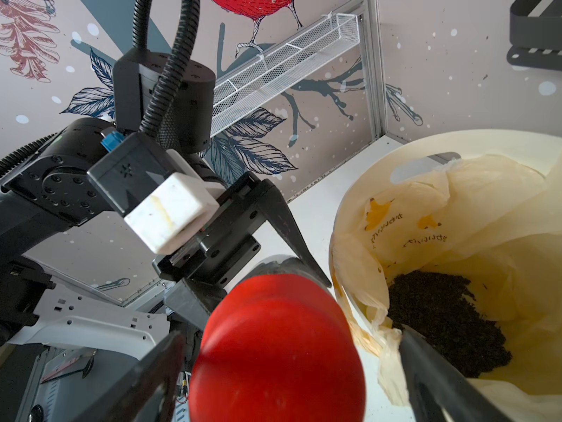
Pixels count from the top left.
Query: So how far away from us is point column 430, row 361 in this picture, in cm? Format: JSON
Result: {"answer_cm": 7.2}
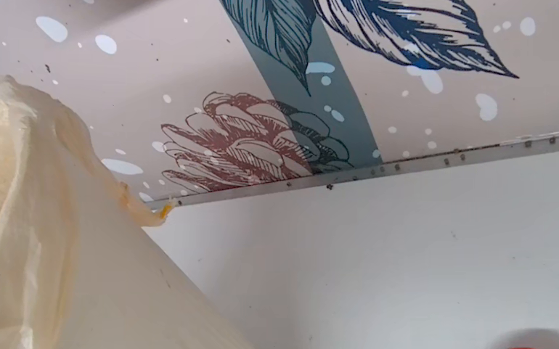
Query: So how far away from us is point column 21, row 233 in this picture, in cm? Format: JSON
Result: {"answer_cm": 16.2}
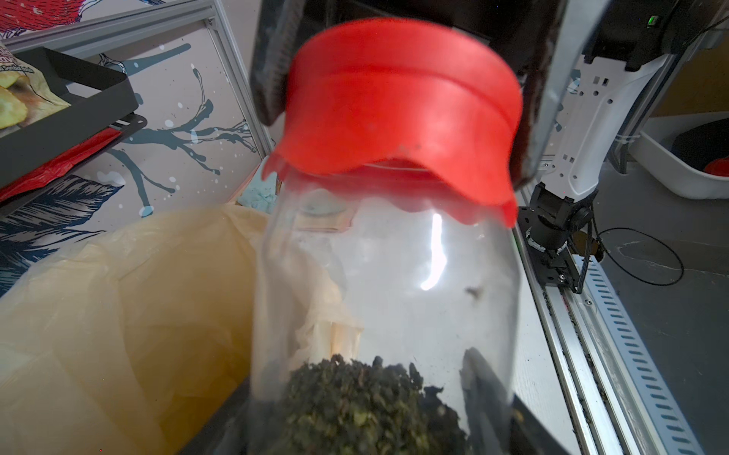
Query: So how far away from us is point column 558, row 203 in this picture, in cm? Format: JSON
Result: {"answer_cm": 43.6}
